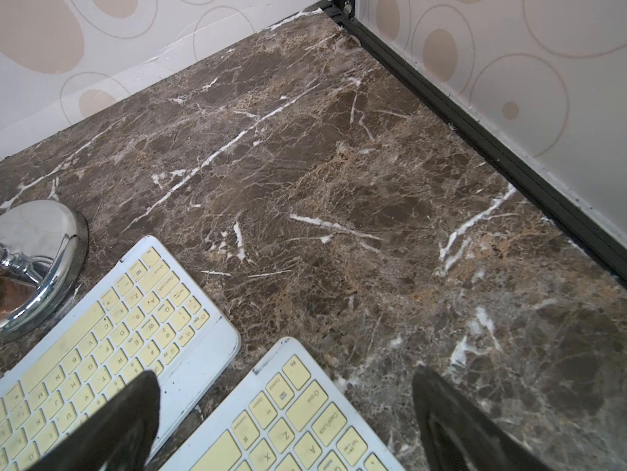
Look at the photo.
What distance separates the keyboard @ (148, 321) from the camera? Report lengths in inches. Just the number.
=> 9.1
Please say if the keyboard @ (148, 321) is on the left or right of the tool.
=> left
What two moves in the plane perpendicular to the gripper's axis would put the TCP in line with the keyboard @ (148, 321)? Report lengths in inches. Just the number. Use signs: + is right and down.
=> (-4.8, 3.2)
